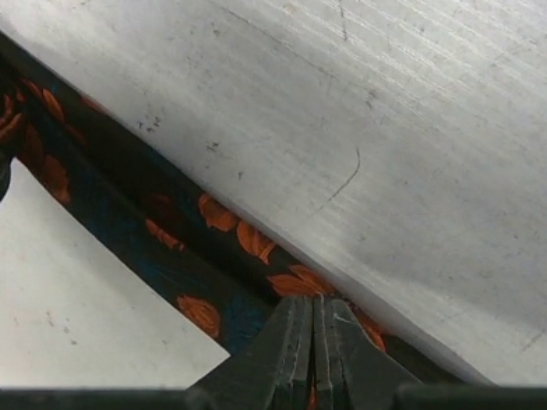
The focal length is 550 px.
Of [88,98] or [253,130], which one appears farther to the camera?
[88,98]

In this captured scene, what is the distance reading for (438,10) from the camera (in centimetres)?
12.2

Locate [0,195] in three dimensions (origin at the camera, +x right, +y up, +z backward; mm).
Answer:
(-97, 3, -203)

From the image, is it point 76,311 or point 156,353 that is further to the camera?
point 76,311

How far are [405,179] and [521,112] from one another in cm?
3.5

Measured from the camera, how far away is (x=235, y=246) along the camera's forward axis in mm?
181

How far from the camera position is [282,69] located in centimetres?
15.1

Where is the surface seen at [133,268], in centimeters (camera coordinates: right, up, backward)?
(-5.3, -2.4, -21.1)

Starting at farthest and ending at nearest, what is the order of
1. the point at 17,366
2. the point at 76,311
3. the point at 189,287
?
the point at 17,366 → the point at 76,311 → the point at 189,287

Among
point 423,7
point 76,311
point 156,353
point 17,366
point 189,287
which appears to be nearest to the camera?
point 423,7

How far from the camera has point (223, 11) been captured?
0.154 meters

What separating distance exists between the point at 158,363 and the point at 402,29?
7.34 inches

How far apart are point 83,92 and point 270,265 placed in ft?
0.299

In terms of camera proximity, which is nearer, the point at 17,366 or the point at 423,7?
the point at 423,7

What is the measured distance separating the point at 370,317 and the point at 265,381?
9.5cm

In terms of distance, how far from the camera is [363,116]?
144 mm

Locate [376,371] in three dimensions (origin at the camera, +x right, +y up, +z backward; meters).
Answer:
(0.017, -0.027, -0.087)

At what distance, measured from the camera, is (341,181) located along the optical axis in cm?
15.7

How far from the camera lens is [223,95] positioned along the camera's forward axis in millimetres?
166

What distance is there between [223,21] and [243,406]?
11.3 cm

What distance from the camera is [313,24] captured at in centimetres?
14.1

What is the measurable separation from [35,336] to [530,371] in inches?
10.17

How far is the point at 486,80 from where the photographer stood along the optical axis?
0.123 metres
